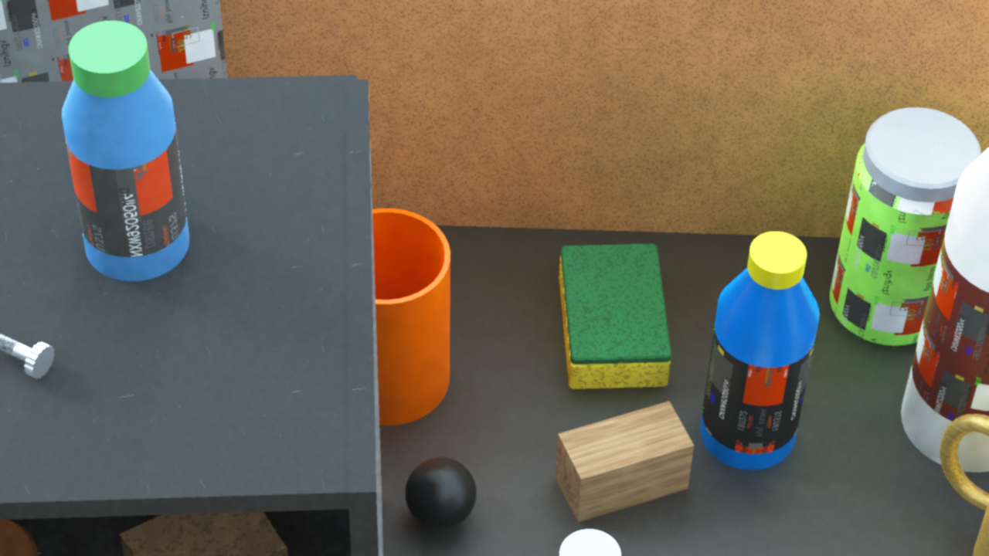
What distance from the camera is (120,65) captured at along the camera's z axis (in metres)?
0.849

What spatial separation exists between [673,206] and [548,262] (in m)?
0.085

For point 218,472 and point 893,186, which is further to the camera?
point 893,186

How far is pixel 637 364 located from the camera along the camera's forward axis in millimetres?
1290

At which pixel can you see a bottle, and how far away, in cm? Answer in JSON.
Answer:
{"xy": [760, 357], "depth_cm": 119.3}

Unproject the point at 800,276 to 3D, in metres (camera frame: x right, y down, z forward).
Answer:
(0.162, -0.001, 1.172)

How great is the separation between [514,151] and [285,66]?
0.493 ft

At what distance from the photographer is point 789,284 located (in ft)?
3.836

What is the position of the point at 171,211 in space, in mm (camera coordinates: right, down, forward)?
(-133, -27, 907)

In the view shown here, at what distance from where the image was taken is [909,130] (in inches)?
49.40

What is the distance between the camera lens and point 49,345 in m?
0.885

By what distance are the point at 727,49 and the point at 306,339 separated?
17.85 inches

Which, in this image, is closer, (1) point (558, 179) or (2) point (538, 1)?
(2) point (538, 1)

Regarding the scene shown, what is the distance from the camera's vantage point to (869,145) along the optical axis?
1.247m

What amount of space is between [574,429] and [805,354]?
135 millimetres

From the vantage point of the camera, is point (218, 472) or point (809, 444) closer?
point (218, 472)

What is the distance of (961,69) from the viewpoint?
4.203ft

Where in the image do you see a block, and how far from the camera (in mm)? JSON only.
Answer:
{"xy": [623, 461], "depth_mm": 1220}

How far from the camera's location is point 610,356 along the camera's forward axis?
1284 mm
